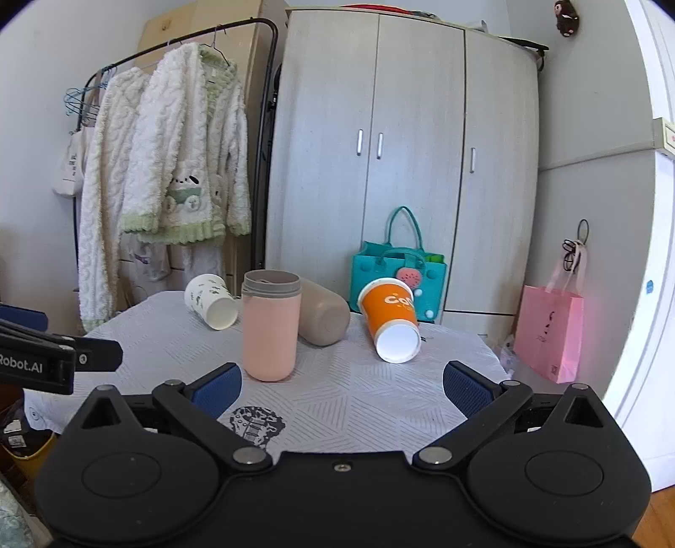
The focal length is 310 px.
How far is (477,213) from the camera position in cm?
109.4

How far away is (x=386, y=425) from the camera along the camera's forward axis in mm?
282

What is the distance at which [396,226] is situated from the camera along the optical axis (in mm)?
1111

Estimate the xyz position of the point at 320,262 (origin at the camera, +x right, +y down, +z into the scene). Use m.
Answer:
(-0.078, -0.114, 1.161)

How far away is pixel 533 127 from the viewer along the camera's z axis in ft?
3.21

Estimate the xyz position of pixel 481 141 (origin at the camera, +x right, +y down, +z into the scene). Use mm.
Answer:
(532, -577, 1014)

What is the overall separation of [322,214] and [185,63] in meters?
0.71

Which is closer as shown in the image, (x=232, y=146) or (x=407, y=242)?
(x=232, y=146)

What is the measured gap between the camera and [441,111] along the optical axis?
38.87 inches

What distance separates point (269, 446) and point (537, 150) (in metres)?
1.36

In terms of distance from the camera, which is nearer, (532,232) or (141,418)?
(141,418)

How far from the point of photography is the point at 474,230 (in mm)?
1113

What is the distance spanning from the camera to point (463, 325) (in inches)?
48.16

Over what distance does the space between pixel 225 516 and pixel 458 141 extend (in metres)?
1.24

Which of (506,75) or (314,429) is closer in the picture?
(314,429)

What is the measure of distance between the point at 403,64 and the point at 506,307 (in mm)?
1064

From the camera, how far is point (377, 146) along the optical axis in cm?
103.7
